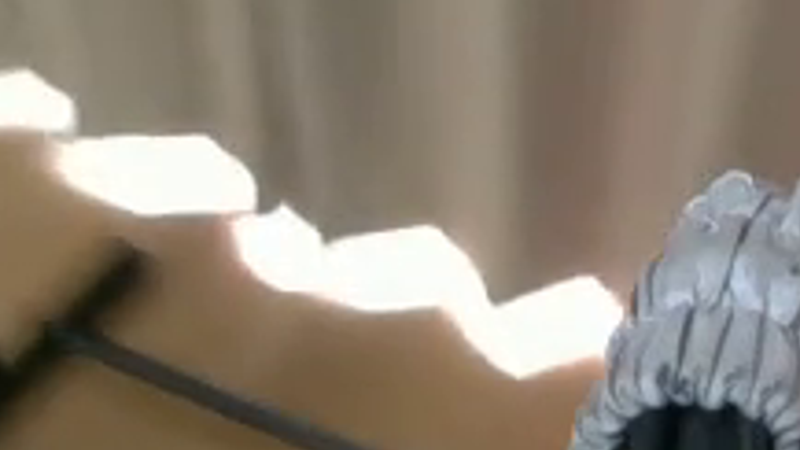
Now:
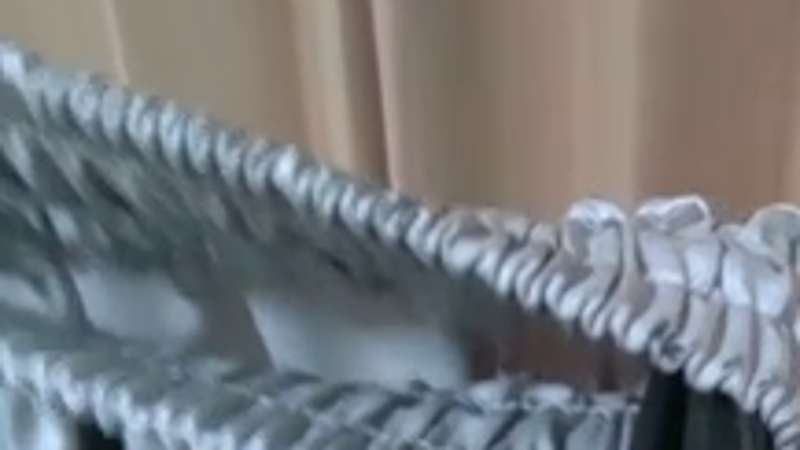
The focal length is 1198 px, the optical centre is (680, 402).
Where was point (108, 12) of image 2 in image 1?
out of view
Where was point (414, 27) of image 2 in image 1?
out of view
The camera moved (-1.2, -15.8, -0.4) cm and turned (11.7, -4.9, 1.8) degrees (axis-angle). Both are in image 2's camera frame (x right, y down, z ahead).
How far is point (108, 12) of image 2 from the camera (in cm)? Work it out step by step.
Same point in image 1: out of view, so can't triangulate
Depth by eye ≈ 78.5 cm
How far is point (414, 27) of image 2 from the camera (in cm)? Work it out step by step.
Same point in image 1: out of view, so can't triangulate
Depth by eye ≈ 73.1 cm
